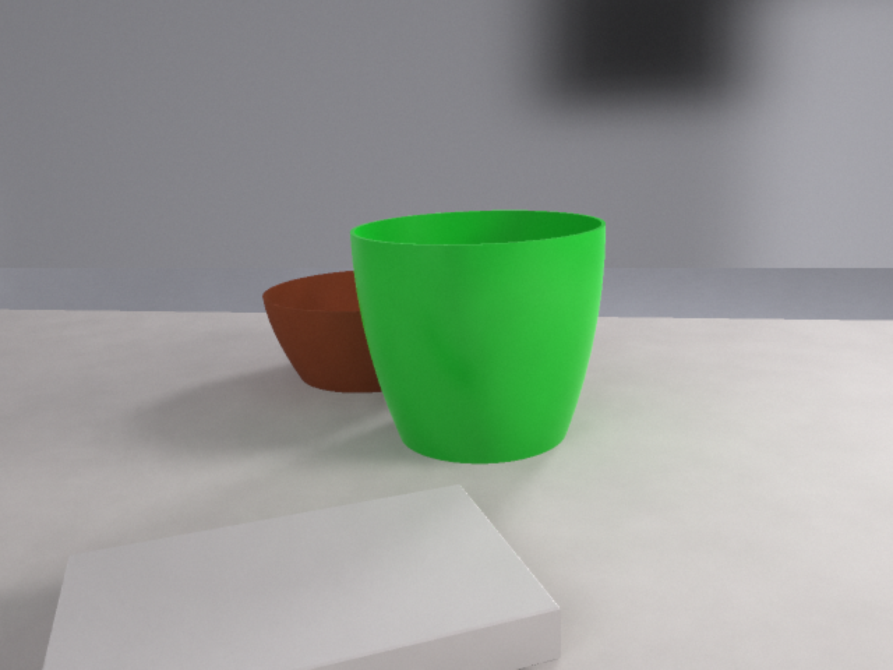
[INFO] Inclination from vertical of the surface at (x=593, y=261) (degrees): 3
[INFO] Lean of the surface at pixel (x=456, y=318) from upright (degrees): 6
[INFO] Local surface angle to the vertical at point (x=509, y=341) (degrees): 7
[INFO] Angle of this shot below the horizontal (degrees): 15
